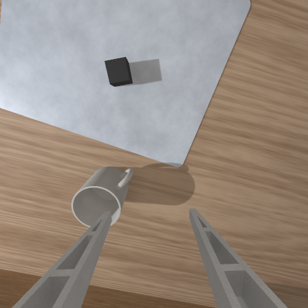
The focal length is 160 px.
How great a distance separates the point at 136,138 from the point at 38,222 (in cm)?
32.4

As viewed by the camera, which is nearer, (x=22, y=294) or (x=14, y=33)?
(x=14, y=33)

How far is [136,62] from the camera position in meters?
0.29

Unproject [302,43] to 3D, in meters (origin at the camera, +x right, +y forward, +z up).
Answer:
(0.268, 0.284, 0.198)

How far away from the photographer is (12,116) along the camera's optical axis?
319mm

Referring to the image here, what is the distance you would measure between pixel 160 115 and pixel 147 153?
8.4 cm

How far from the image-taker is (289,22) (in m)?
0.28

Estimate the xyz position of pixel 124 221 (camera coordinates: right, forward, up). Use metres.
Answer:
(-0.073, 0.388, -0.166)

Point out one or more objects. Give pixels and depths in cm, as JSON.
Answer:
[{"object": "cube", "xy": [118, 72], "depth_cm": 26.3}, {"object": "mug", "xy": [100, 198], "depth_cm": 36.1}]

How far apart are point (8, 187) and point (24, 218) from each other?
0.09 metres

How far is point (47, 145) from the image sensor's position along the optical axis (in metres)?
0.34

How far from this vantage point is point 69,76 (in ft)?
0.97

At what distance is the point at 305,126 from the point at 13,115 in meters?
0.59

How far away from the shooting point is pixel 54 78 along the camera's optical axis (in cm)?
29.8

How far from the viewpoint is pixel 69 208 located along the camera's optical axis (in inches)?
14.87

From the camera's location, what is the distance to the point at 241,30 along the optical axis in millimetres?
278

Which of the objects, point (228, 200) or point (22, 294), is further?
point (22, 294)
